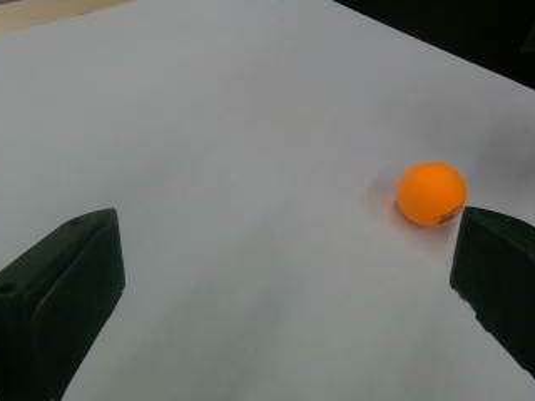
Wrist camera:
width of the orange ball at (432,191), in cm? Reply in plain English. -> A grasp on the orange ball at (432,191) requires a jaw opening of about 4cm.
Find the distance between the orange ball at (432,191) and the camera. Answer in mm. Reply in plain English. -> The estimated depth of the orange ball at (432,191) from the camera is 212mm.
